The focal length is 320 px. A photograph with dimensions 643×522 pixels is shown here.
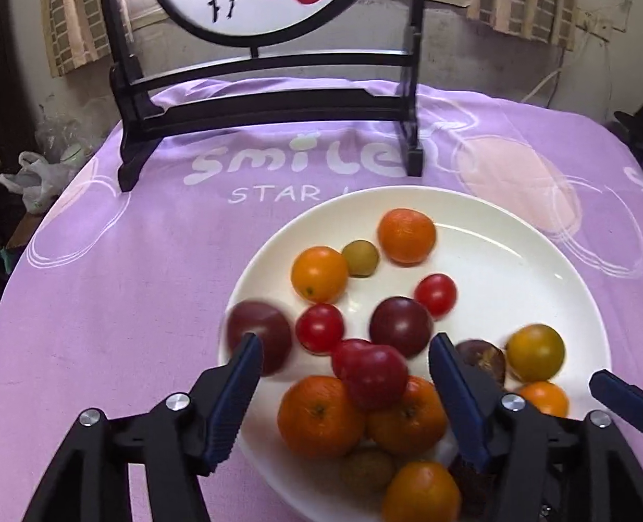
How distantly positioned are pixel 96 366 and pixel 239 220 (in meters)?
0.174

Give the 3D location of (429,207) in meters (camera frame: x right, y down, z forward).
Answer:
(0.087, -0.043, 0.247)

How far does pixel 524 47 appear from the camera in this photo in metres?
0.679

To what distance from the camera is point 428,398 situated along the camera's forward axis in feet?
0.462

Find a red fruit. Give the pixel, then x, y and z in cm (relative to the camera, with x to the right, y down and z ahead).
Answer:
[373, 375], at (2.2, 5.0, 13.1)

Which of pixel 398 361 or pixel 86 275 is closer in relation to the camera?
pixel 398 361

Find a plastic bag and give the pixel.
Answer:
[35, 175]

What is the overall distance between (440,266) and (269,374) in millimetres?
146

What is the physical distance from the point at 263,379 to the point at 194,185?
22.2 centimetres

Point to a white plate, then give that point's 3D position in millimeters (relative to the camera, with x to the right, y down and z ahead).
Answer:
(517,250), at (156, -8, 222)

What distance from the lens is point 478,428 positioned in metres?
0.065

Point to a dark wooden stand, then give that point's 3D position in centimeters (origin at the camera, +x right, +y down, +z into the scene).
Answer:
(267,104), at (-6.6, -18.0, 33.8)

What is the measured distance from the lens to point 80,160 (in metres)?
0.850

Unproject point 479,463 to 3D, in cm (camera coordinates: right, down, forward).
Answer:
(3.7, 5.0, 5.9)

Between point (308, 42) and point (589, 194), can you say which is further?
point (308, 42)

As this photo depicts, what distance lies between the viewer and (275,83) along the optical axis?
432mm

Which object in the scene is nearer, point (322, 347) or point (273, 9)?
point (322, 347)

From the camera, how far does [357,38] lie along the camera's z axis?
0.764 metres

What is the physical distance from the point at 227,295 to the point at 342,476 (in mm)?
148

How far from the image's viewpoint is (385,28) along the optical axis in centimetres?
73.1

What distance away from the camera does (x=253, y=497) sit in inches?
5.67
